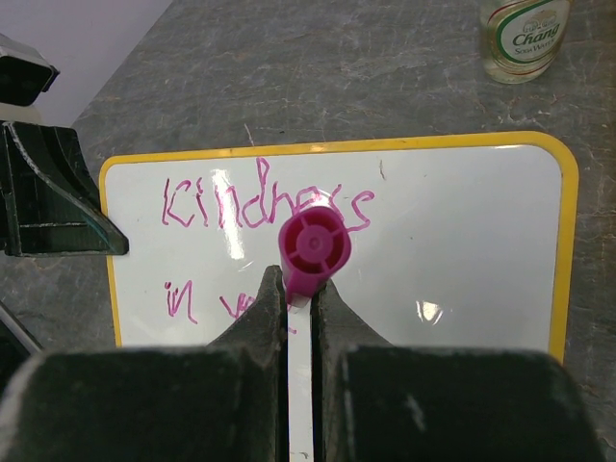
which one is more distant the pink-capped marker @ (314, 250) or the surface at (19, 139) the surface at (19, 139)
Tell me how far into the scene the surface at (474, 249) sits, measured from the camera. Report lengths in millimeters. 176 millimeters
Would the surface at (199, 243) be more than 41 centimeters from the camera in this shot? nope
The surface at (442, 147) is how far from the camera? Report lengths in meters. 0.175 meters
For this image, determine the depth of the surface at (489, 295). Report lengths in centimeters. 17.5 centimeters
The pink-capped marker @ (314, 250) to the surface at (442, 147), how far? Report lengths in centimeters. 12.7 centimeters
